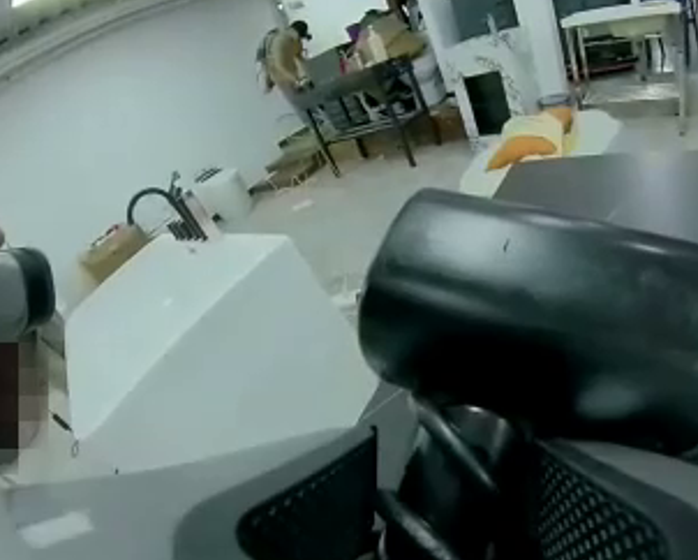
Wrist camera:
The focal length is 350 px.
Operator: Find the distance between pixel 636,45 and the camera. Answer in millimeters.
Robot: About 1519 mm
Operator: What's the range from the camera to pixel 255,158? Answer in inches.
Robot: About 186.4 in
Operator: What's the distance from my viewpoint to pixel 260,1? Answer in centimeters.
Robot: About 425.9 cm
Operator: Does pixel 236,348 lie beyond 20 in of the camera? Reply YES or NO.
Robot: YES
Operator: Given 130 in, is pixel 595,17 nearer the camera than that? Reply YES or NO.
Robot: YES
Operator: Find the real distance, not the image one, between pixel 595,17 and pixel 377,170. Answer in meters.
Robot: About 2.124 m
